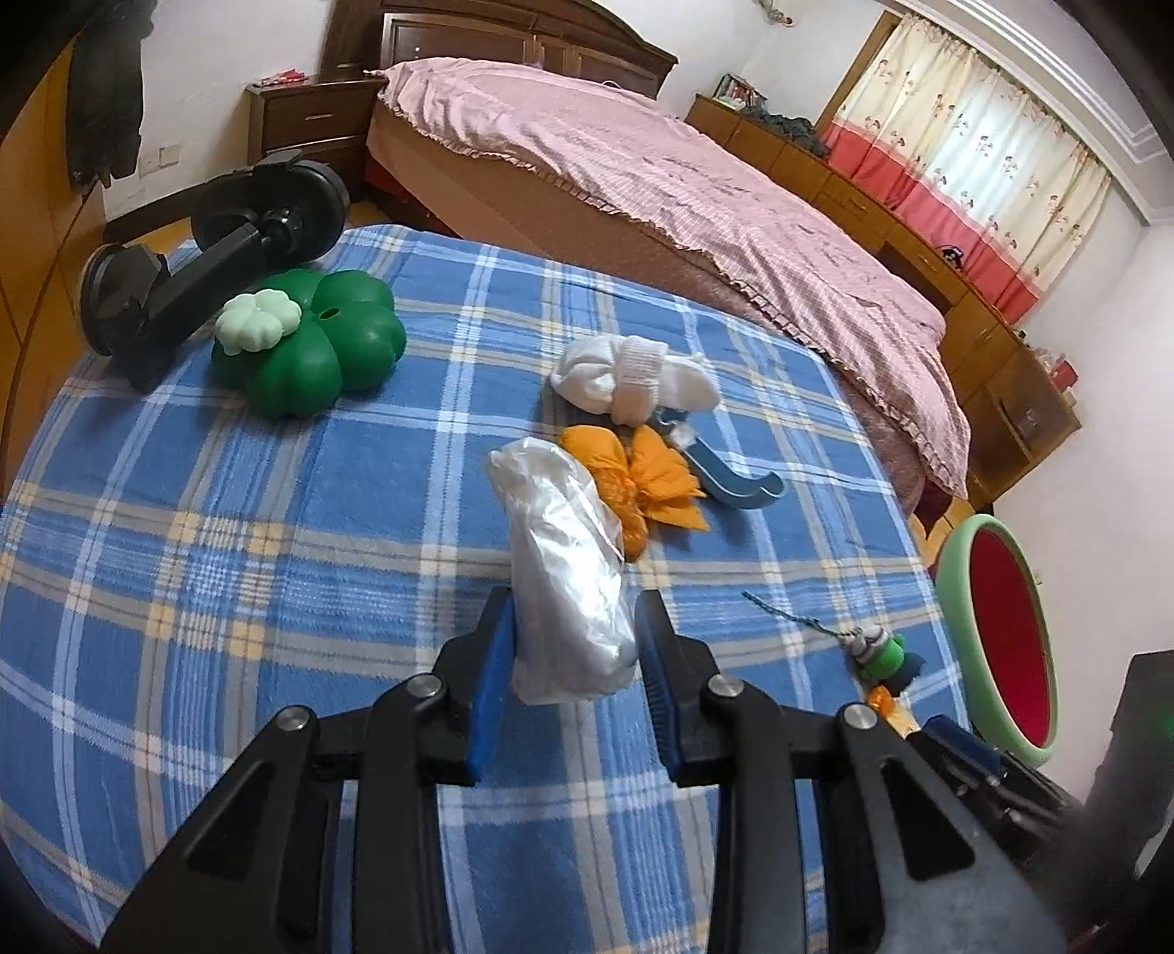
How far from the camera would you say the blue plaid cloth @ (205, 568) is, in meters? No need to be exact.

approx. 0.12 m

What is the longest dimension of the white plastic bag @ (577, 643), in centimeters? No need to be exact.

approx. 7 cm

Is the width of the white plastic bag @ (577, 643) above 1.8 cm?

yes

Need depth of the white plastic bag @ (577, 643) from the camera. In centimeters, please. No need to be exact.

approx. 11 cm

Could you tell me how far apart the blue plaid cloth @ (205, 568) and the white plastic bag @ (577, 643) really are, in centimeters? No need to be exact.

approx. 13 cm

